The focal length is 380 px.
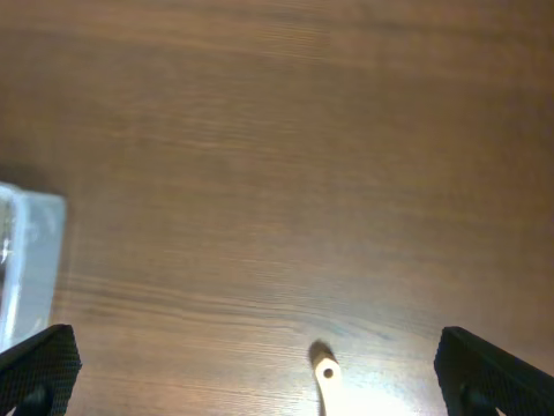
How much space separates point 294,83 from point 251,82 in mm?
44

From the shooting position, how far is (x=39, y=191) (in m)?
0.36

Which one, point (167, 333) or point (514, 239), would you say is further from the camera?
point (514, 239)

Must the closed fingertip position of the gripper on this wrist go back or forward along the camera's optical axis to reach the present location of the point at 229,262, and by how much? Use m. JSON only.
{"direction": "forward", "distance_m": 0.283}

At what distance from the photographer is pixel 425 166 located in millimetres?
394

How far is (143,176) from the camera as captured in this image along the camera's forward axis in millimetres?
366

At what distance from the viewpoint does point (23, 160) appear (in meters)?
0.35

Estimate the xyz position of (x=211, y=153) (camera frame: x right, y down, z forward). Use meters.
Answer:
(-0.066, -0.055, 0.372)

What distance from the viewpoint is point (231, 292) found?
14.94 inches

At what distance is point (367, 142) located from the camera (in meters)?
0.39

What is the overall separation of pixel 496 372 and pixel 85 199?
37.2 cm

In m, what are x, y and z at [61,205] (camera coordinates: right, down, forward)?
(-0.213, -0.003, 0.356)

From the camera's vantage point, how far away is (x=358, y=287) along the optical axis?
1.286 feet

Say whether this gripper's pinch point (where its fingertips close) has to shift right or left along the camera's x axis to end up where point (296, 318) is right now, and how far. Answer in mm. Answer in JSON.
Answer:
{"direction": "right", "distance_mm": 25}

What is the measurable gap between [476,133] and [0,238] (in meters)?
0.48

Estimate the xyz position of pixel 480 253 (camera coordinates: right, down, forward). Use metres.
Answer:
(0.212, 0.048, 0.403)

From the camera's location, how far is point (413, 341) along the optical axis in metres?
0.40

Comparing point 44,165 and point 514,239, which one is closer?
point 44,165

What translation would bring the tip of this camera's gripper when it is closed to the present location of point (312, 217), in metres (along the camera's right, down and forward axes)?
(0.041, -0.025, 0.289)

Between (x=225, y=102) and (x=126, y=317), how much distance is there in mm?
239

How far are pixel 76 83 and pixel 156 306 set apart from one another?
0.774ft

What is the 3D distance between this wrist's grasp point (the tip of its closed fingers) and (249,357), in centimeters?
31.4

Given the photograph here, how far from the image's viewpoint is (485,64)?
0.40 m

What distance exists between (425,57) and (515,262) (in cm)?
23.4
